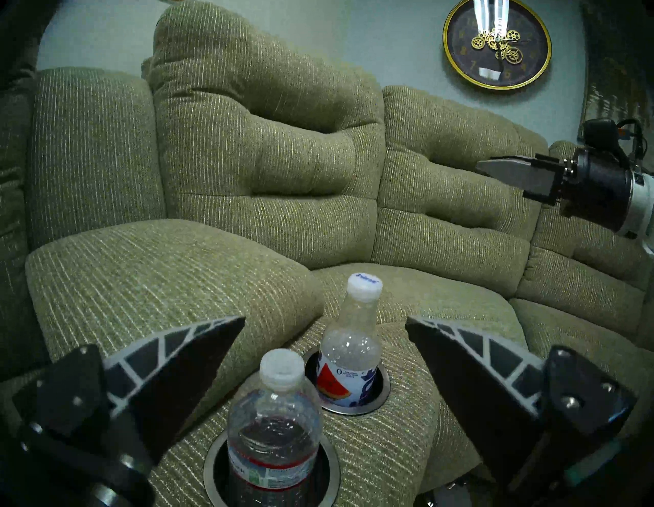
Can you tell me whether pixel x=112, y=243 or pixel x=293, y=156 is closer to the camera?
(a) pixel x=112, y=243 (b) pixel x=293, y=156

a

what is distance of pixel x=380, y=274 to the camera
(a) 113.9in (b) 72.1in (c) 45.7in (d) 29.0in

d

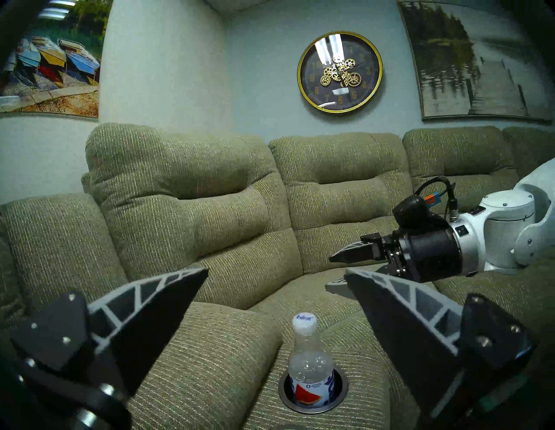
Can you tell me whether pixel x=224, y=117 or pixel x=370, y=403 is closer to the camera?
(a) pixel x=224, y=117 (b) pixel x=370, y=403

b

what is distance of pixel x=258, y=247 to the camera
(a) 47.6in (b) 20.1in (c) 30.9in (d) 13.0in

c

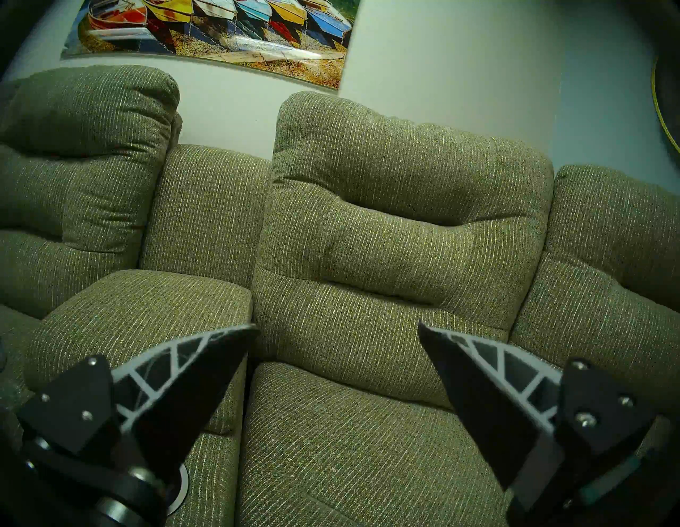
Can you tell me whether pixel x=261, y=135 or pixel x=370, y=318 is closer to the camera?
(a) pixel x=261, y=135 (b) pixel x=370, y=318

b

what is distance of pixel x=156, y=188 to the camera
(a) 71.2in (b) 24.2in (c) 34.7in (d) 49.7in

b

